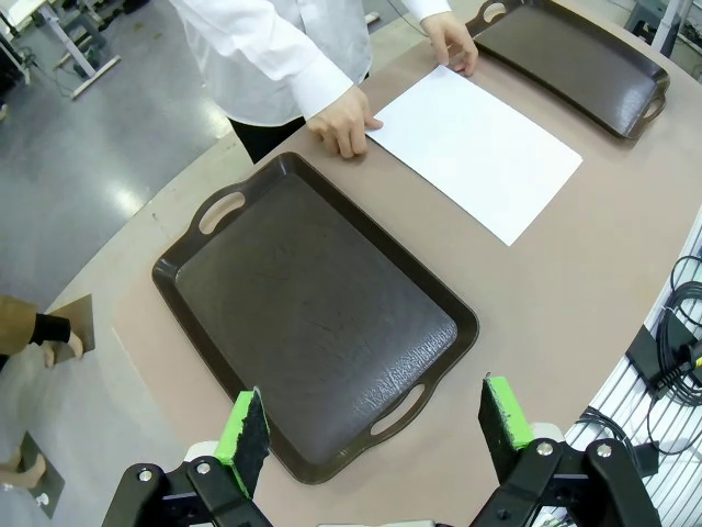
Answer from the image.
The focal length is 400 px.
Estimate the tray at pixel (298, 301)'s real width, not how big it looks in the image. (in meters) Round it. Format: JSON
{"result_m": 0.29}

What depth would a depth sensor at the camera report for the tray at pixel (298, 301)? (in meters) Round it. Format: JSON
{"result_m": 0.52}

